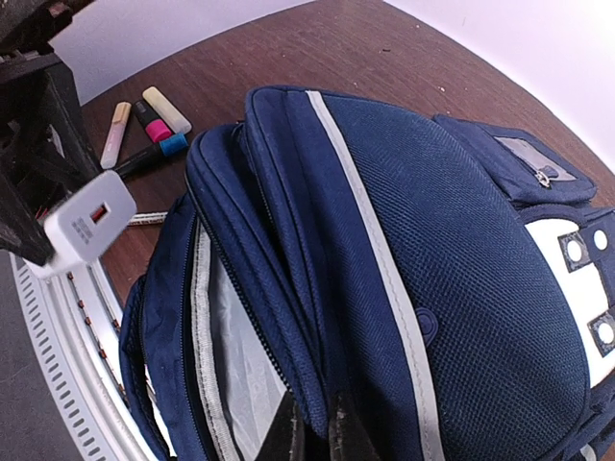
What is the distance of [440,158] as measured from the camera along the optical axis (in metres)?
0.183

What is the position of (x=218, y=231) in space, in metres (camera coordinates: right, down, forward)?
(-0.033, 0.001, 0.113)

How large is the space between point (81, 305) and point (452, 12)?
78.8 cm

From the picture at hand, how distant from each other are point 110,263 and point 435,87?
51.3 cm

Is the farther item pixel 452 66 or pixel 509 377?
pixel 452 66

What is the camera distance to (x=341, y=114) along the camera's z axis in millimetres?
192

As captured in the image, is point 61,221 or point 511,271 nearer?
point 61,221

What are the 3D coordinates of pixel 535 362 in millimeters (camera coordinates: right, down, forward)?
(96, 58, 110)

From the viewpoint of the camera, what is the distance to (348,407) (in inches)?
3.05

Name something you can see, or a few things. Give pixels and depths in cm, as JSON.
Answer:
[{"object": "charger", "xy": [88, 219], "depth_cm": 12.6}]

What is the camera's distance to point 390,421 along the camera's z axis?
3.73 inches

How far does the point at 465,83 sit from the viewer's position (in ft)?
1.543

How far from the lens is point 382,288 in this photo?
0.393ft

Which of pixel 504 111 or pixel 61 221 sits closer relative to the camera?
pixel 61 221

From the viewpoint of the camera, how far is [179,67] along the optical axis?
0.465 meters

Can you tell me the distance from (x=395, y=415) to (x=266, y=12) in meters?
0.699

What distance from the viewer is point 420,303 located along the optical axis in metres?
0.126

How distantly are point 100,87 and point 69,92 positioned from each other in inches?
16.96
